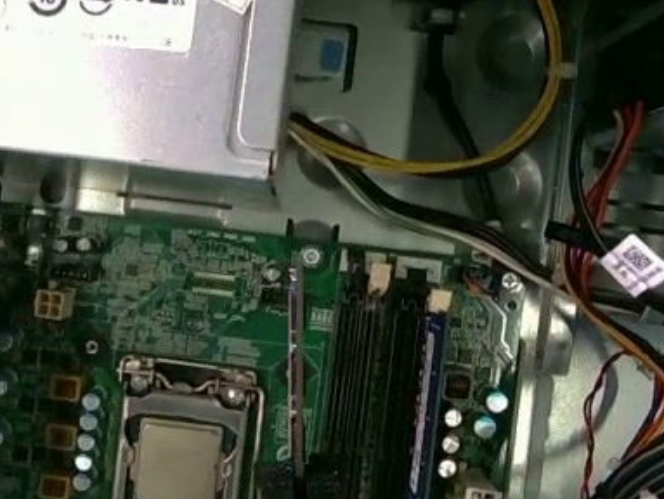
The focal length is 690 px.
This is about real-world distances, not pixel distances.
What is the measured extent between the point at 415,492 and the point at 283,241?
0.099 metres

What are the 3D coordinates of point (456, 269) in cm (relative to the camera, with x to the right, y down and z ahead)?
(4.4, 0.7, 25.5)

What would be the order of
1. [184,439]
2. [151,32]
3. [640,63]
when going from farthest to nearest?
[184,439], [640,63], [151,32]

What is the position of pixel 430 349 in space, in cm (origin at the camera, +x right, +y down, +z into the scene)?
(3.3, 3.4, 24.2)

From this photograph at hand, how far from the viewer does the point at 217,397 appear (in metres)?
0.248

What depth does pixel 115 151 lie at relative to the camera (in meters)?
0.110

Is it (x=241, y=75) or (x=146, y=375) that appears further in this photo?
(x=146, y=375)

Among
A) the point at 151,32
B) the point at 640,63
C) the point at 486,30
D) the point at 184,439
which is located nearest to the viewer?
the point at 151,32

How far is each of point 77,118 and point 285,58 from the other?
3.6 centimetres

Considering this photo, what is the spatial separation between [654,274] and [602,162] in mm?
95

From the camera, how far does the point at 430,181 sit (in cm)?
26.4

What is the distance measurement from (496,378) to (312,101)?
0.123m

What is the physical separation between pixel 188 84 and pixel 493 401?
0.182 m

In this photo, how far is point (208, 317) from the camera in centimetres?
25.1

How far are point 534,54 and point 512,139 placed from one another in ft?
0.195

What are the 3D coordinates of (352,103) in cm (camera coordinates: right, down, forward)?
(0.7, -5.6, 26.4)

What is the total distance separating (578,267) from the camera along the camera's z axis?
0.234m

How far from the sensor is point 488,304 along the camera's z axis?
25.8 centimetres

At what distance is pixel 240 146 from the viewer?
0.111m

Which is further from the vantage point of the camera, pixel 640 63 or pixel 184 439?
pixel 184 439

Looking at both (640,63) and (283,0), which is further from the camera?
(640,63)

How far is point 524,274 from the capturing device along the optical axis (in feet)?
0.816

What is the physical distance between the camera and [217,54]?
0.110m
